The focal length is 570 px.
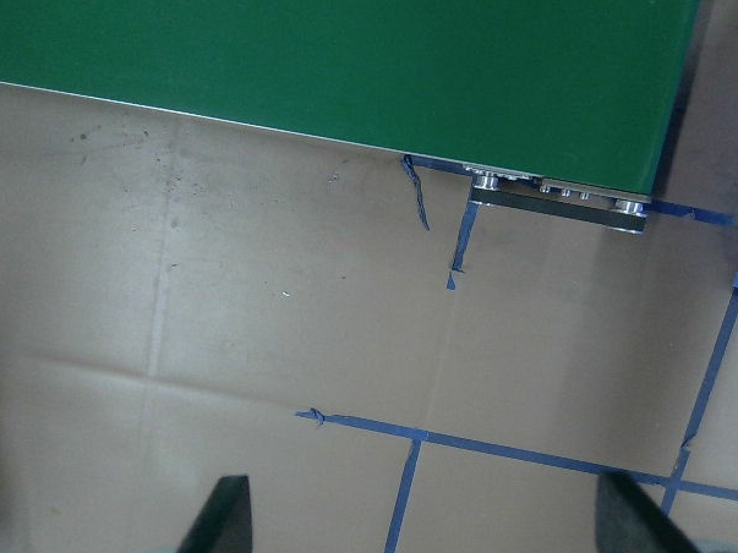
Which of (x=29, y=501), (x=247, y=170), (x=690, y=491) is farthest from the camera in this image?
(x=29, y=501)

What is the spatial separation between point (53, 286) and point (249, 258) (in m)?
0.176

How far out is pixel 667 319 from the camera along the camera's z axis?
48.4 cm

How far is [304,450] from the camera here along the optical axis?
52.1 centimetres

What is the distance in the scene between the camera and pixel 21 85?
0.405 metres

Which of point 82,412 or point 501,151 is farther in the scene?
point 82,412

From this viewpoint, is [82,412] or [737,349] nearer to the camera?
[737,349]

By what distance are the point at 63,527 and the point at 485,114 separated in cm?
53.9

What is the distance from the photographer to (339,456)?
0.521m

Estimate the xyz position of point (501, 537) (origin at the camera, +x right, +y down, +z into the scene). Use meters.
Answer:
(0.124, 0.245, 0.528)

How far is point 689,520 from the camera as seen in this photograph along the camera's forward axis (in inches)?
20.33

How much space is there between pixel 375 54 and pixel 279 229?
167 mm

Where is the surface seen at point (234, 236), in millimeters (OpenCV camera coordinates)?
(-115, -34, 488)

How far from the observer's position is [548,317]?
1.601ft

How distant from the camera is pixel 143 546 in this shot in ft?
1.797

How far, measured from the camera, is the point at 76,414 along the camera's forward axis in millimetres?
525

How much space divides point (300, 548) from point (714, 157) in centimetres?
50.3

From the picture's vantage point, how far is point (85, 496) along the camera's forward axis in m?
0.541

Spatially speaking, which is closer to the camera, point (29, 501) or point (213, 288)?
point (213, 288)

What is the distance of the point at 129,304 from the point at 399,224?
24.7 cm

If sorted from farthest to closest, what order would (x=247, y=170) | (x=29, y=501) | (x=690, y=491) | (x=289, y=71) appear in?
1. (x=29, y=501)
2. (x=690, y=491)
3. (x=247, y=170)
4. (x=289, y=71)

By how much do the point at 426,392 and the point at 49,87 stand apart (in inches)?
14.86

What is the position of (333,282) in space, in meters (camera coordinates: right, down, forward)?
(-0.031, 0.005, 0.491)
